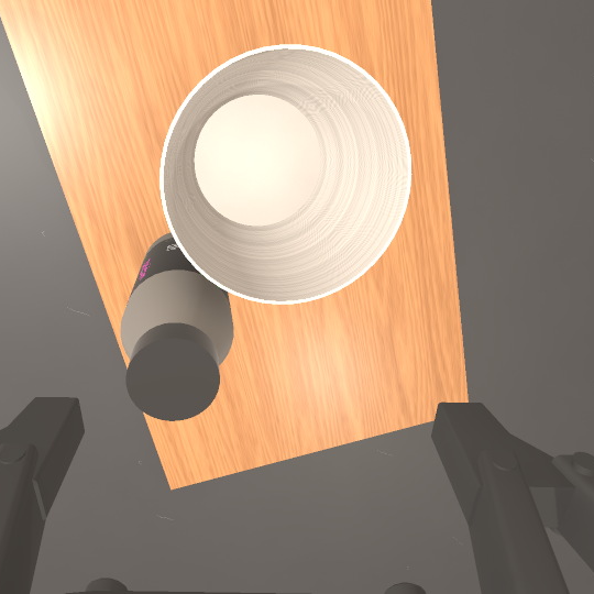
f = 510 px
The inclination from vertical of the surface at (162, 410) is 90 degrees.
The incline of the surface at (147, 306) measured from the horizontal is 70 degrees.
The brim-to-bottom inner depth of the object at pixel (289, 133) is 9.2 centimeters.
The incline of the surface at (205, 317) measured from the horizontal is 70 degrees.
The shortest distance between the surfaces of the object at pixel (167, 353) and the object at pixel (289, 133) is 0.5 centimeters.
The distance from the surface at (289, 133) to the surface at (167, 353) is 14.7 centimeters.
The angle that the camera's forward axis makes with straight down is 22 degrees.
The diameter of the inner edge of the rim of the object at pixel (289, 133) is 8.5 centimeters.
